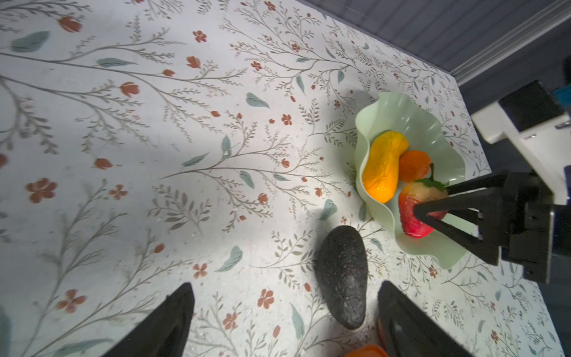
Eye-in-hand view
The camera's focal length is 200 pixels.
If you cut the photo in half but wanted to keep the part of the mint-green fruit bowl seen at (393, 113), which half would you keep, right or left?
right
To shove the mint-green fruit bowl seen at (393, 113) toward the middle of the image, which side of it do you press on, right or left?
right
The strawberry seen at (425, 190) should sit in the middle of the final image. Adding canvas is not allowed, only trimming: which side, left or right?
left
